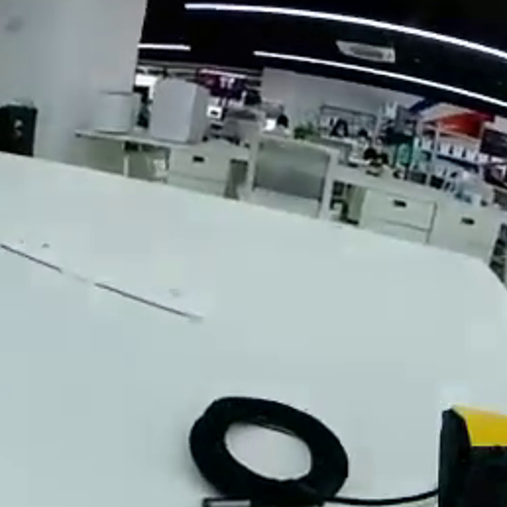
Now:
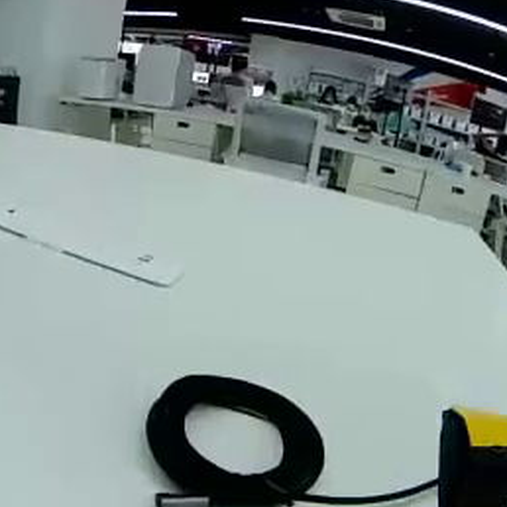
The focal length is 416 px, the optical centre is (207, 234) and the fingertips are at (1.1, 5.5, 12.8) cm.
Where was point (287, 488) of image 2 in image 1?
[319, 491]
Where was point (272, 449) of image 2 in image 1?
[302, 459]
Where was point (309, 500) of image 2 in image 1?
[338, 501]
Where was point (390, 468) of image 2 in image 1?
[408, 472]
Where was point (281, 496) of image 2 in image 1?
[314, 498]
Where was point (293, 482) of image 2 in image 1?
[323, 487]
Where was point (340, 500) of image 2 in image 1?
[365, 502]
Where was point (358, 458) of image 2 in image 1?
[379, 466]
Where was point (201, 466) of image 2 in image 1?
[242, 474]
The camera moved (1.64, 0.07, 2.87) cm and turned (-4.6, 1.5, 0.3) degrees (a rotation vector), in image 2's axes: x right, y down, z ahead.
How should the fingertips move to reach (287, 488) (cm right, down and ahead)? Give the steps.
In image 1: (319, 491)
Lens distortion: too large to triangulate
Estimated depth: about 17.3 cm
Right of the camera: about 3.9 cm
Down from the camera: about 12.4 cm
Offset = (right, down, depth) - fingertips = (3.9, 12.4, 17.3) - (1.1, 5.5, 12.8) = (2.8, 6.9, 4.5) cm
Would the fingertips close on that exact spot? no
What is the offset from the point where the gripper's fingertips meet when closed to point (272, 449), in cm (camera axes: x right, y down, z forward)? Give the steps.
In image 1: (302, 459)
Lens distortion: too large to triangulate
Estimated depth: about 21.0 cm
Right of the camera: about 3.7 cm
Down from the camera: about 12.1 cm
Offset = (right, down, depth) - fingertips = (3.7, 12.1, 21.0) - (1.1, 5.5, 12.8) = (2.6, 6.6, 8.2) cm
Would the fingertips close on that exact spot? no
